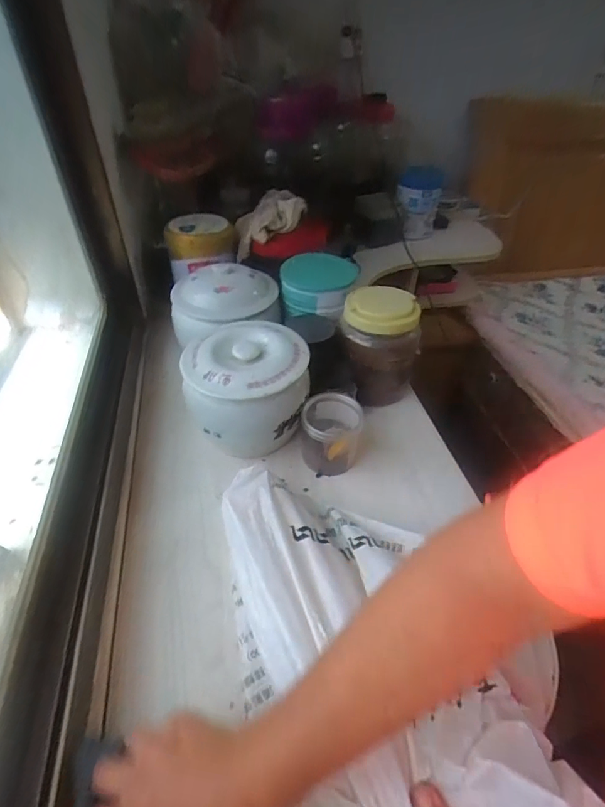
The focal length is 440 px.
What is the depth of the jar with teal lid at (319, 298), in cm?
75.6
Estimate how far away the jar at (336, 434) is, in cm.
63.4
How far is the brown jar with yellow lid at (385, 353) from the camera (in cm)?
72.0
